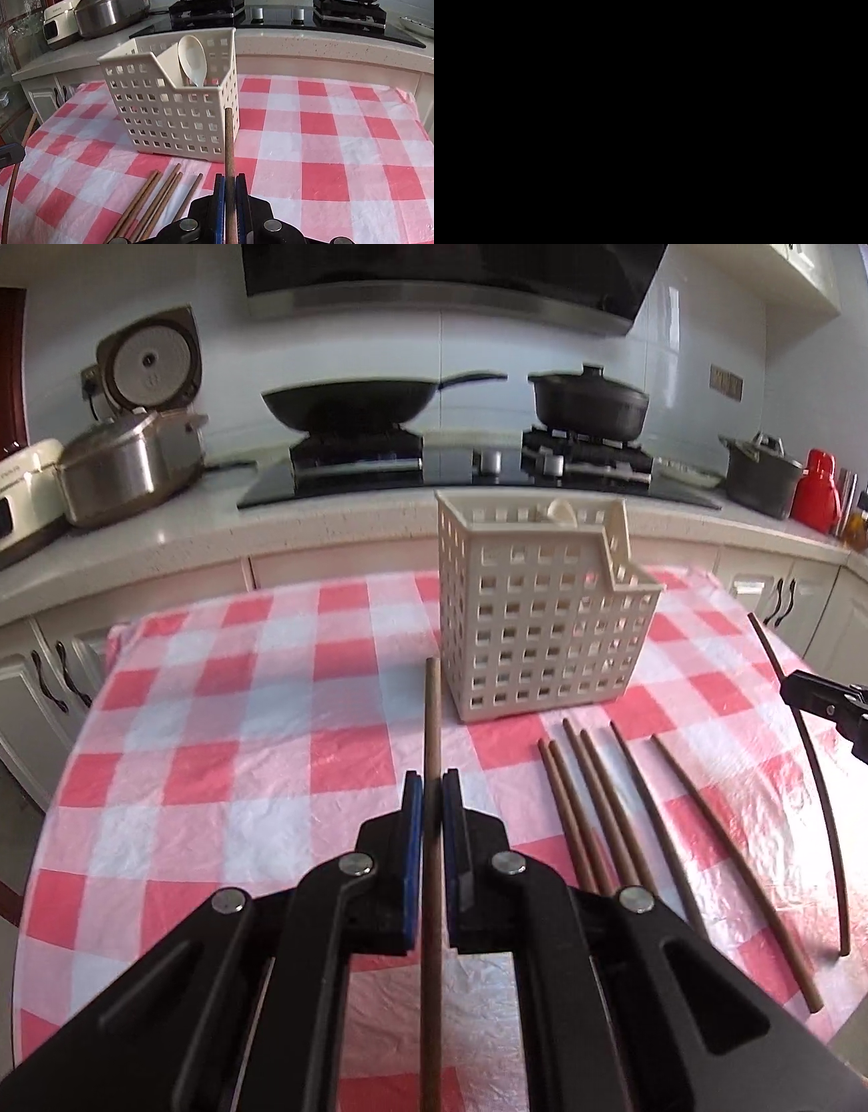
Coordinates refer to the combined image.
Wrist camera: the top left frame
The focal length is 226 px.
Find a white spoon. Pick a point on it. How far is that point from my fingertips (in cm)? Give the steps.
Where the fingertips would meet: pixel (230, 188), depth: about 12.9 cm
White spoon: pixel (193, 61), depth: about 27.9 cm
Ahead = object depth - fingertip depth = 27.9 - 12.9 = 15.0 cm
Right of the fingertips: about -4.6 cm
Down from the fingertips: about -12.1 cm
Straight-line distance = sqrt(ahead^2 + right^2 + down^2) = sqrt(15.0^2 + (-4.6)^2 + (-12.1)^2) = 19.8 cm
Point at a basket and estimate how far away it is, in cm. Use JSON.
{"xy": [170, 112], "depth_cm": 25.0}
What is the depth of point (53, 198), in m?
0.243
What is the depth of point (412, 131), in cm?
28.7
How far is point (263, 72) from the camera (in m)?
0.477
